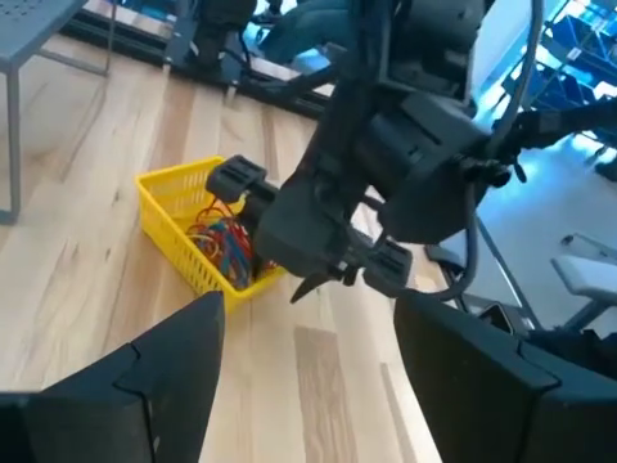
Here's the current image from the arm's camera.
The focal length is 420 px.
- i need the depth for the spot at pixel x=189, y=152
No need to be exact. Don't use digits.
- fifty-three centimetres
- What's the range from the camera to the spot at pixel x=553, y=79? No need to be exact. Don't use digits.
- three hundred ninety-two centimetres
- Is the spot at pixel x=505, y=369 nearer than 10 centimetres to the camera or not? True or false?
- true
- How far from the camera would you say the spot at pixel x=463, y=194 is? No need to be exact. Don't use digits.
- twenty-four centimetres
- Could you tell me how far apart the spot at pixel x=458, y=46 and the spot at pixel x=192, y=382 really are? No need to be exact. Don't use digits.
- twenty-six centimetres
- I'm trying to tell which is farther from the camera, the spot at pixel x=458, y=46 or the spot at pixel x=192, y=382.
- the spot at pixel x=458, y=46
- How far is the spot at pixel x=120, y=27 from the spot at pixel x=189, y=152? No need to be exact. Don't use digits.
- thirty centimetres
